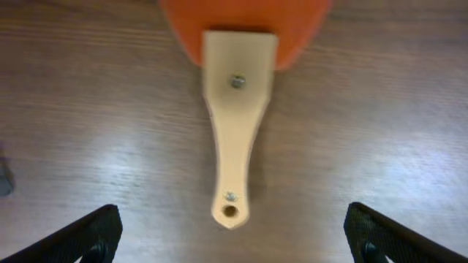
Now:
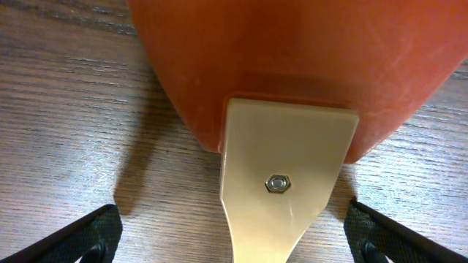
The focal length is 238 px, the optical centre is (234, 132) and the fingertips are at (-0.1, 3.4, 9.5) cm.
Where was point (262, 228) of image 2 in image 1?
[232, 112]
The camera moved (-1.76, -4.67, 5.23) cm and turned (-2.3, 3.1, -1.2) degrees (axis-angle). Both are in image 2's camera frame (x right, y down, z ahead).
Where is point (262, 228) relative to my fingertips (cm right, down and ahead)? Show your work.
Same point in image 1: (232, 112)
Lens distortion: small
Without the rotation = (232, 112) rotated by (2.3, -3.1, 1.2) degrees = (220, 102)
Shift in y = 102 - 228 = -126 px
Pixels from centre = 102 - 132 = -30 px
Depth = (focal length * move down - pixels from centre * move ahead) / shift = (238 * (-4.67) - (-30) * 5.23) / (-126) = (-1111.46 - (-156.9)) / (-126) = -954.56 / (-126) = 7.6 cm
Right of the camera = (x - centre x) * depth / focal length = (262 - 234) * 7.6 / 238 = 0.9 cm
Down from the camera = (y - centre y) * depth / focal length = (228 - 132) * 7.6 / 238 = 3.1 cm
Offset = (right, down, depth) - fingertips = (0.9, 3.1, 7.6) - (-0.1, 3.4, 9.5) = (1.0, -0.3, -1.9) cm
Would the fingertips close on that exact spot? maybe
